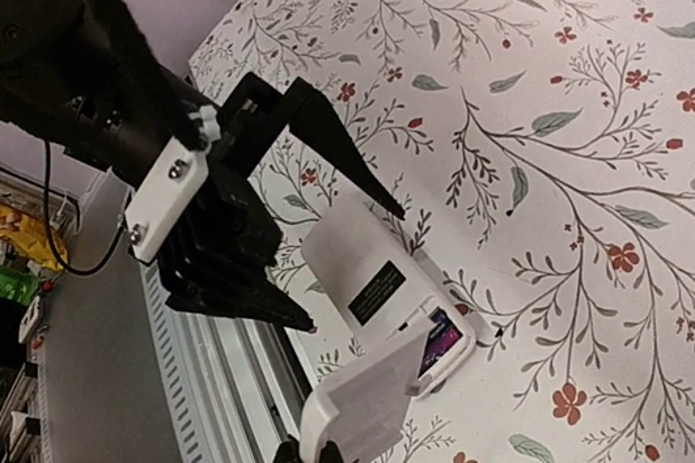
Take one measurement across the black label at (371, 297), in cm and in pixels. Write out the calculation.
Physical size ≈ 3.5 cm
Edge pixels: (355, 315), (397, 270)
Size in the image = √((397 - 355)² + (315 - 270)²) = 62 px
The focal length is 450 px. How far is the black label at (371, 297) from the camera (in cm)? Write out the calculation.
Distance from the camera = focal length × physical size / size in the image = 450 × 3.5 / 62 = 25.4 cm
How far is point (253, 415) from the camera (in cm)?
30.0
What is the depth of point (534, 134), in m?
0.23
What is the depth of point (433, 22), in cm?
31.1
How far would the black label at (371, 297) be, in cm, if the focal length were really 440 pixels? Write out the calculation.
Distance from the camera = focal length × physical size / size in the image = 440 × 3.5 / 62 = 24.8 cm
